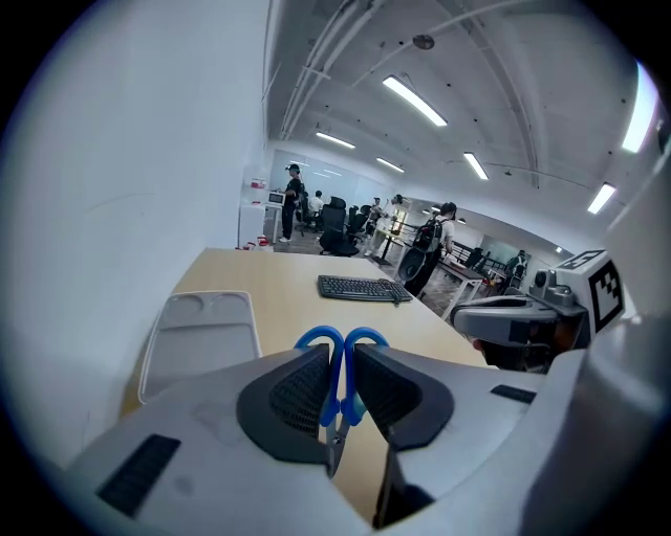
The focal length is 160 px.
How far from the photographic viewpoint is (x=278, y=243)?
3094 millimetres

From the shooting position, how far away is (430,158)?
417.3 cm

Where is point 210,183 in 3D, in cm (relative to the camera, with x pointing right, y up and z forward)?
(-64.0, 42.4, 61.3)

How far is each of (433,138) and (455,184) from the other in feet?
5.581

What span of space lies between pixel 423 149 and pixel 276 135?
4.461 metres

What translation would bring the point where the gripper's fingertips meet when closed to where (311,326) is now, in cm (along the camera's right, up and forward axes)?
(-8.1, -11.3, 32.2)

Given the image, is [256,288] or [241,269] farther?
[241,269]

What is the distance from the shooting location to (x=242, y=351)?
0.742 feet

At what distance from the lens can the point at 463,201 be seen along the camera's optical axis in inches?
154.72

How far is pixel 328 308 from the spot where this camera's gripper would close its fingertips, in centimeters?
42.5

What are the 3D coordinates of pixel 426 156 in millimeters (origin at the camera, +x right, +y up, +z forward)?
(2908, 3677, 4175)

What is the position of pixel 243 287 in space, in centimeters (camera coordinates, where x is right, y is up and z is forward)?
(-32.6, -6.8, 50.1)

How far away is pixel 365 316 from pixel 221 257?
0.680 meters

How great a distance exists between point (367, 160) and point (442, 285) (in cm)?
471.3

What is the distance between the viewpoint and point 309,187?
4.838 meters

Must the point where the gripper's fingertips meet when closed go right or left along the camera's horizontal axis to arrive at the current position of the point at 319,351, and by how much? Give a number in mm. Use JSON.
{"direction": "left", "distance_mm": 19}

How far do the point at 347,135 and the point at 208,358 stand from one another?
19.183 ft

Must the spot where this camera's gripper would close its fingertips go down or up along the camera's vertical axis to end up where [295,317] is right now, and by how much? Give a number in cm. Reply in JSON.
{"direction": "down", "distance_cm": 9.4}

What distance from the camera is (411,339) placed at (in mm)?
465

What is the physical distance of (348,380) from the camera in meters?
0.096

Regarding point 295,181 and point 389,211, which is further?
point 389,211

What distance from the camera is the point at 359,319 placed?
0.505m

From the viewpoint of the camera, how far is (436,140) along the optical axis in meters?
3.143

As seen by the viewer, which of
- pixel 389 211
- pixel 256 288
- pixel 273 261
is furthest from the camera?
pixel 389 211

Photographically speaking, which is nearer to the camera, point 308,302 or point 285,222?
point 308,302

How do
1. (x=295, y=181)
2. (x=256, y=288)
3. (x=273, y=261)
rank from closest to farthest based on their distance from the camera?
(x=256, y=288), (x=273, y=261), (x=295, y=181)

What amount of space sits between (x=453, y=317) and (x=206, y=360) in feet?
1.125
